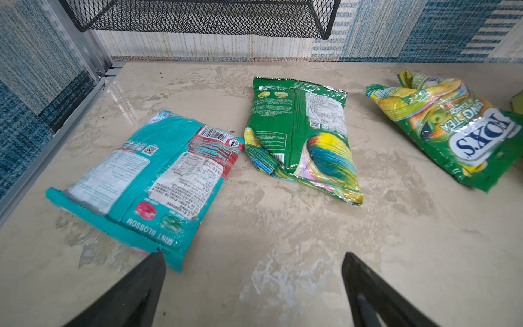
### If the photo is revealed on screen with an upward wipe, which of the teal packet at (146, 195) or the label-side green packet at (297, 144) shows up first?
The teal packet

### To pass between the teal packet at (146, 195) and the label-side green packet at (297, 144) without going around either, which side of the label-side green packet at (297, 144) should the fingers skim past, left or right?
Left

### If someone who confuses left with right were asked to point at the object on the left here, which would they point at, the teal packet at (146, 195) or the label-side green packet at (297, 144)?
The label-side green packet

